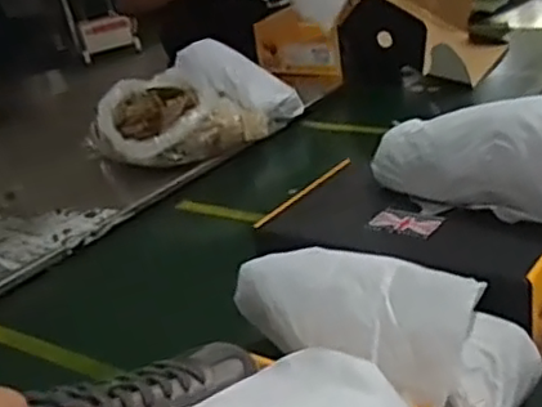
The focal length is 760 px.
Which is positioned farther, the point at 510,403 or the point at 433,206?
the point at 433,206

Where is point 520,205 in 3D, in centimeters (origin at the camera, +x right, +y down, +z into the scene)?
(24.7, 0.1, 73.0)

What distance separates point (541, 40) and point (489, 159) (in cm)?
140.0

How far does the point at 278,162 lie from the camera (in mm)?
1463

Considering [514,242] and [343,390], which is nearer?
[343,390]

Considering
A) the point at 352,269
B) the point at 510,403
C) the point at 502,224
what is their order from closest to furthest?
the point at 510,403 → the point at 352,269 → the point at 502,224

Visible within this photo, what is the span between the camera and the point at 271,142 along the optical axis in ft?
4.724

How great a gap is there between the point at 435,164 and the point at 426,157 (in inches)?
0.51

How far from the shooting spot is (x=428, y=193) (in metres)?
0.798

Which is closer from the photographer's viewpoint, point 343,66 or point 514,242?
point 514,242

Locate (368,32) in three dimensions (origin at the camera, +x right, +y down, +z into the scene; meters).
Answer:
(0.208, -0.359, 1.605)

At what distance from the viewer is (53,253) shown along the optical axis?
3.572 feet

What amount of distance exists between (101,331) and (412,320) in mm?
599

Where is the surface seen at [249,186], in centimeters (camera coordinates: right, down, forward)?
(-3.8, -3.1, 139.7)

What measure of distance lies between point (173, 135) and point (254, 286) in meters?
0.609

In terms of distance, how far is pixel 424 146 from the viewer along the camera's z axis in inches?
30.91

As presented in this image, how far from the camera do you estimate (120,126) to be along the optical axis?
132.7 cm

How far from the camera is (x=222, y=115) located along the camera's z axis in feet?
4.356

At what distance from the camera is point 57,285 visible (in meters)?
1.072

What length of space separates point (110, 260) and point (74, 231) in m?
0.068

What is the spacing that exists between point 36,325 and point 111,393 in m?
0.624

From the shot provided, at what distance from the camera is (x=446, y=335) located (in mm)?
563

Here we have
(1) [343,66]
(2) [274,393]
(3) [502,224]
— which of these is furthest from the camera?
(1) [343,66]
